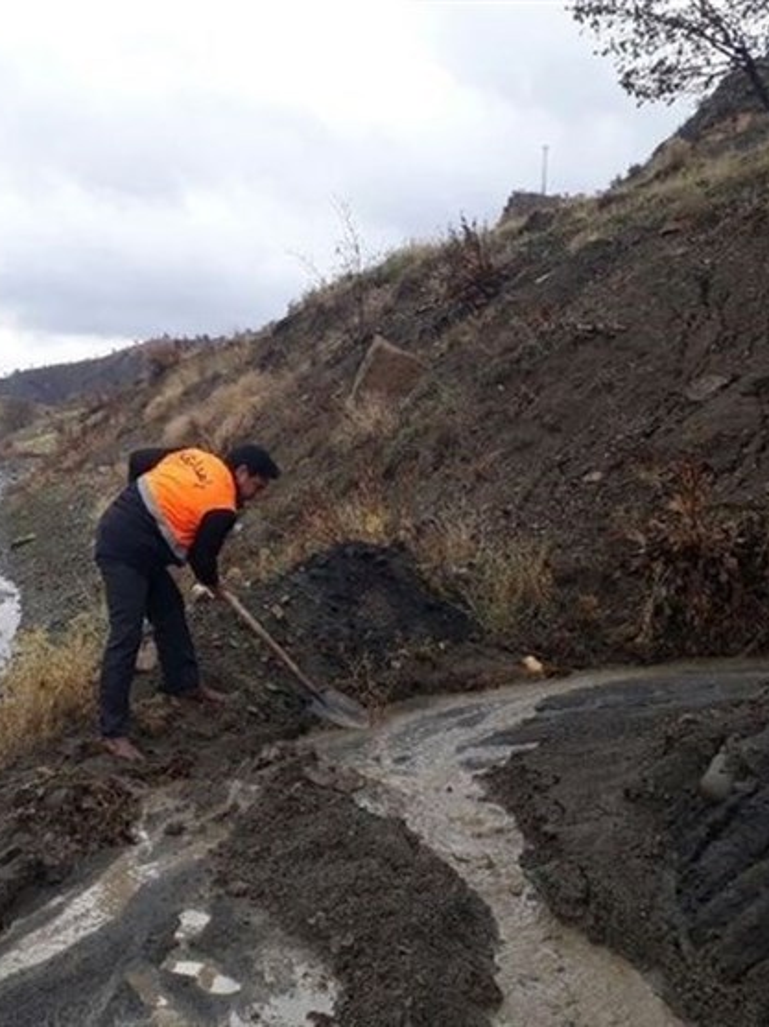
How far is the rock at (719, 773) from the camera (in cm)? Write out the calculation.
Opposite edges: (727, 748), (701, 793)
Real size: about 19.7 cm
Size in the image = sqrt((727 - 701)^2 + (793 - 748)^2) = 52 px
Focal length: about 1320 px
Distance from the camera = focal length * real size / size in the image = 1320 * 19.7 / 52 = 500.1 cm
